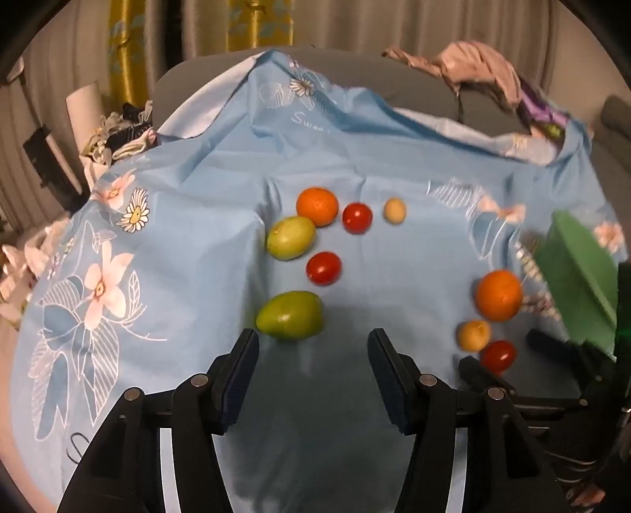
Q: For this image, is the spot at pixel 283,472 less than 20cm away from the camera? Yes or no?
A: Yes.
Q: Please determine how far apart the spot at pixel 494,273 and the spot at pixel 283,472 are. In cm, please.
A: 21.9cm.
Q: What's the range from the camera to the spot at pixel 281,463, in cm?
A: 10.7cm.
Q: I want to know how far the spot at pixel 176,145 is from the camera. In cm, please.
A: 37.5cm.
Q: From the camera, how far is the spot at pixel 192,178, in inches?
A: 10.6in.
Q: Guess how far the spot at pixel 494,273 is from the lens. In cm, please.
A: 17.0cm.
